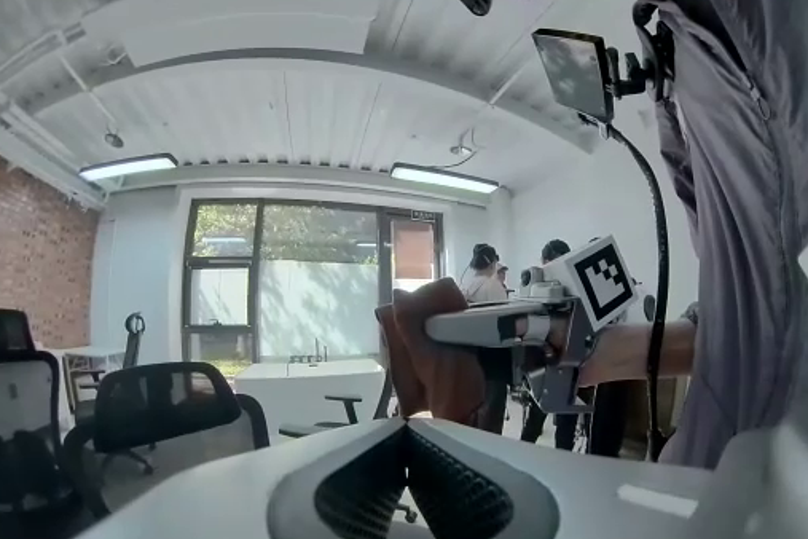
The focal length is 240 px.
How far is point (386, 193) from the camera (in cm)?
303.8
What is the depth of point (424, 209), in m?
3.337
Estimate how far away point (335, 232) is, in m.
3.210
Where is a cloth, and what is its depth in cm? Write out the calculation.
Location: (435, 377)
Endpoints: (389, 368), (469, 349)
Apparent size = √((469 − 389)² + (368 − 349)²) = 82 px
Actual size ≈ 7.3 cm
Distance from the camera = focal length × actual size ÷ apparent size = 240 × 7.3 ÷ 82 = 21.4 cm
